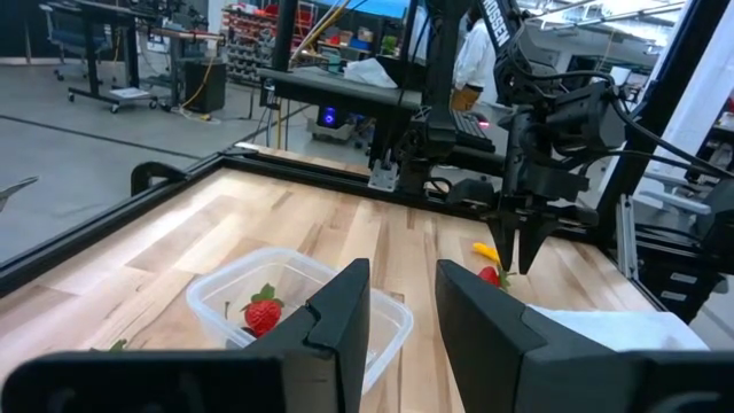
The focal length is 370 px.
lateral offset of the red strawberry at (264, 311) from the gripper fingers? In mm, please.

left 106 mm

From the fingertips, how far forward (along the gripper axis) is the red strawberry at (264, 311)? In mm, please.

185 mm

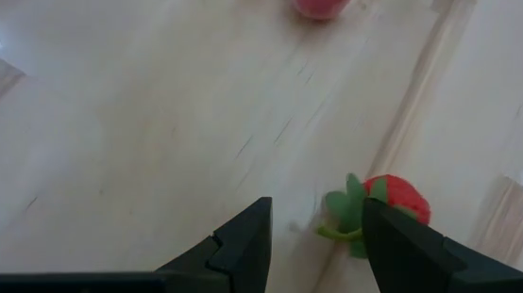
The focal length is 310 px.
lateral offset of the green leaf at (337, 198) from the gripper fingers? In mm, please.

right 9 mm

From the fingertips, how far forward (along the gripper axis) is the red strawberry at (406, 197)? In mm, please.

6 mm

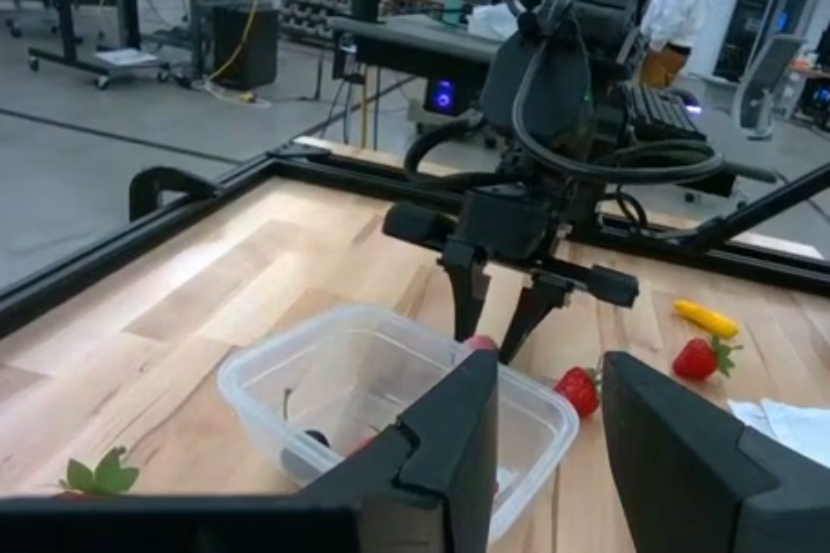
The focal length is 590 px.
lateral offset of the red strawberry at (705, 357) from the gripper fingers? In mm, please.

right 156 mm

From the fingertips, how far forward (along the gripper axis) is the red strawberry at (705, 357)? In mm, please.

328 mm

